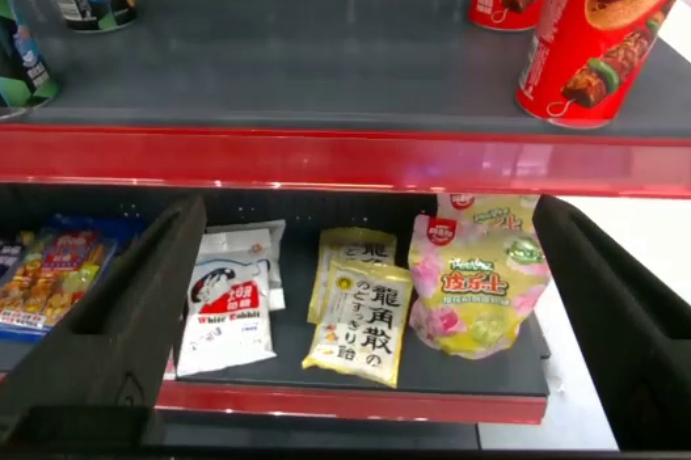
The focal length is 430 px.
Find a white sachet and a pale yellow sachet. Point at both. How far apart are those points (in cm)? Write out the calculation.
White sachet: at (228, 316), depth ≈ 63.3 cm
Pale yellow sachet: at (362, 316), depth ≈ 63.8 cm
Gap across the image ≈ 19.7 cm
Depth gap = 63.8 − 63.3 = 0.5 cm
Total distance = √(gap across the image² + depth gap²) = √(19.7² + 0.5²) = 19.7 cm
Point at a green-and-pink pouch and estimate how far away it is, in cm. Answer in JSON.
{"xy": [480, 283], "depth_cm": 54.5}
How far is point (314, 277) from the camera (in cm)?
71.2
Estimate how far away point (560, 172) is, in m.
0.284
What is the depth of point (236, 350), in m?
0.609
